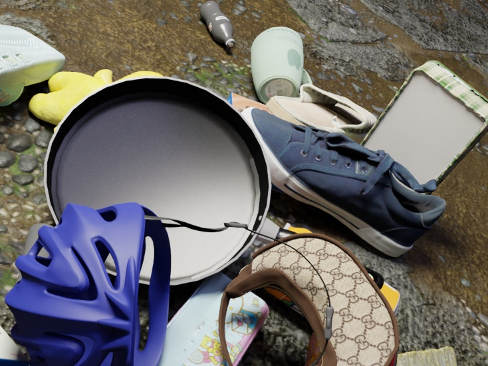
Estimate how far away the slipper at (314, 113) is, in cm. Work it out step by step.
Edges: (272, 97), (367, 132)
Physical size parallel to the image plane ≈ 15.0 cm
Size in the image = √((367 - 272)² + (132 - 97)²) = 101 px
Focal length ≈ 610 px
Depth = focal length × physical size / size in the image = 610 × 15.0 / 101 = 90.6 cm
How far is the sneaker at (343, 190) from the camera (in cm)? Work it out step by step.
Edges: (241, 112), (436, 221)
Physical size parallel to the image plane ≈ 27.3 cm
Size in the image = √((436 - 241)² + (221 - 112)²) = 223 px
Depth = focal length × physical size / size in the image = 610 × 27.3 / 223 = 74.7 cm
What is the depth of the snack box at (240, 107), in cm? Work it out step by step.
Edges: (232, 92), (283, 192)
Physical size parallel to the image plane ≈ 15.3 cm
Size in the image = √((283 - 232)² + (192 - 92)²) = 112 px
Depth = focal length × physical size / size in the image = 610 × 15.3 / 112 = 83.3 cm
